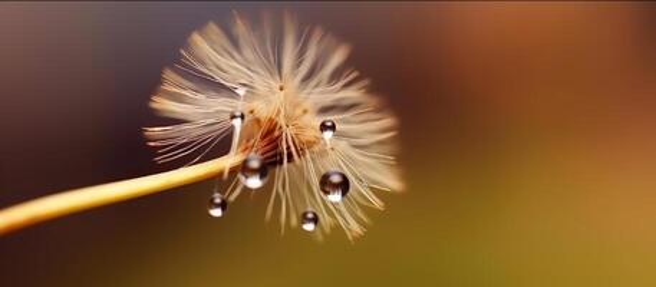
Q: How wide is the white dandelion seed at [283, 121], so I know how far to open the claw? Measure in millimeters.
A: 24
